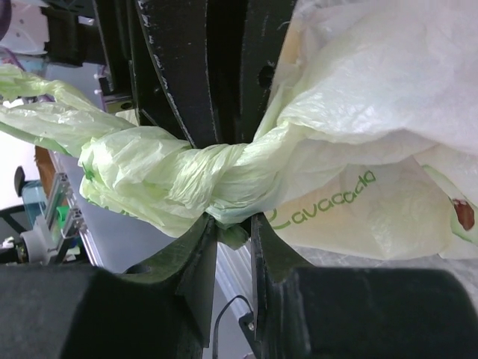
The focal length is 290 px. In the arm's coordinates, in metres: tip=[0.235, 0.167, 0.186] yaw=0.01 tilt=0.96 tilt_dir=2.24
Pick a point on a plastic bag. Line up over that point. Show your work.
Plastic bag: pixel (377, 93)
Going straight down, the gripper lands at: (234, 214)
Gap right in the image ≈ 0.068 m
Gap up in the image ≈ 0.054 m
Image right, in the arm's axes = (cos(yaw), sin(yaw)) = (cos(0.01), sin(0.01)) = (1.000, 0.010)
Image up, in the arm's axes = (-sin(yaw), cos(yaw)) = (-0.010, 1.000)
Move = gap right × image right + gap up × image up = 0.068 × (1.000, 0.010) + 0.054 × (-0.010, 1.000) = (0.067, 0.055) m
Target = tip + move = (0.235, 0.167) + (0.067, 0.055) = (0.302, 0.222) m
Distance to move = √(0.067² + 0.055²) = 0.087 m
Lined up before moving (within 0.02 m)? 0.087 ≥ 0.02, so no
